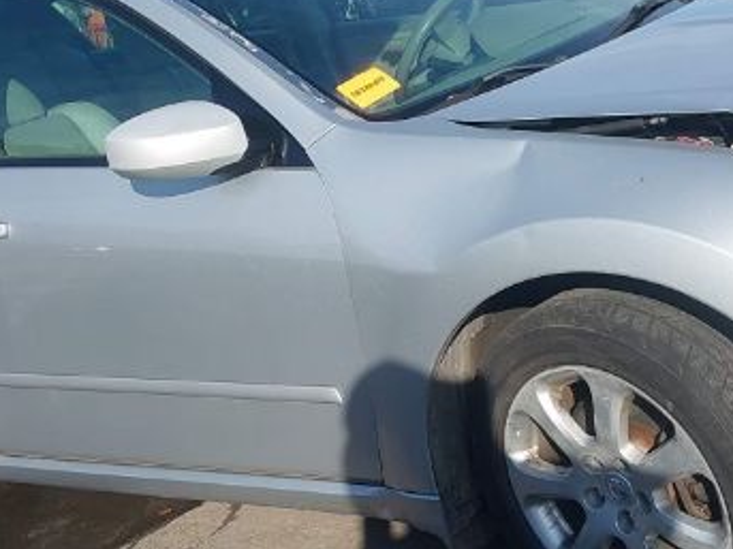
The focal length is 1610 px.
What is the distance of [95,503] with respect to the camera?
4.93 m

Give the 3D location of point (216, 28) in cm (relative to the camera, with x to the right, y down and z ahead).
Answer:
(-36, -59, 383)

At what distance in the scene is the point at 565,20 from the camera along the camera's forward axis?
424 centimetres

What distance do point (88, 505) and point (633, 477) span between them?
2.16 meters

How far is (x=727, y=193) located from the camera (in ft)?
10.1

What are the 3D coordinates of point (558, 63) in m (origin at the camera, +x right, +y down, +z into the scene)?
(0.46, -0.51, 3.87)

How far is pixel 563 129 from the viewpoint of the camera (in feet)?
11.2

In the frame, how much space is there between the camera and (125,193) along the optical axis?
12.6 ft

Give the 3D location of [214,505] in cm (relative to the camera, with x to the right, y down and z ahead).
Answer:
(-45, 68, 477)

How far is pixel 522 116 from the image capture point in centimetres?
347

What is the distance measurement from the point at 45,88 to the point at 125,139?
75cm

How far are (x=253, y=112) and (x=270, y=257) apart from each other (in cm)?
34

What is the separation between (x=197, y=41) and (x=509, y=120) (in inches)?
32.1

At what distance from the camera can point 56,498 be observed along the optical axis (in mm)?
5027

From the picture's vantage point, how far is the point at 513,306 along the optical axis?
343cm

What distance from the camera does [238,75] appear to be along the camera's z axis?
372cm

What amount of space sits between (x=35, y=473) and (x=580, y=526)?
1607 millimetres
